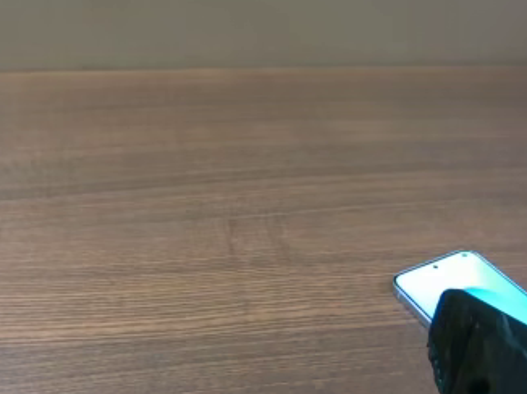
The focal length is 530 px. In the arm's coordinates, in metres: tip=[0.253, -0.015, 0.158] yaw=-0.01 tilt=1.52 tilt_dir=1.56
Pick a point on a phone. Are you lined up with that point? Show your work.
Phone: at (461, 270)
Spot straight below the gripper: below the image
Error right in the image ≈ 0.178 m
Error up in the image ≈ 0.180 m
Image right, in the arm's axes = (cos(yaw), sin(yaw)) = (cos(-0.01), sin(-0.01)) = (1.000, -0.010)
Image up, in the arm's axes = (-sin(yaw), cos(yaw)) = (0.010, 1.000)
Move = error right * image right + error up * image up = 0.178 * (1.000, -0.010) + 0.180 * (0.010, 1.000) = (0.180, 0.178) m
Target = tip + move = (0.253, -0.015) + (0.180, 0.178) = (0.433, 0.163) m
Length of the move = sqrt(0.180^2 + 0.178^2) = 0.253 m
Lined up (within 0.02 m)? 0.253 >= 0.02, so no
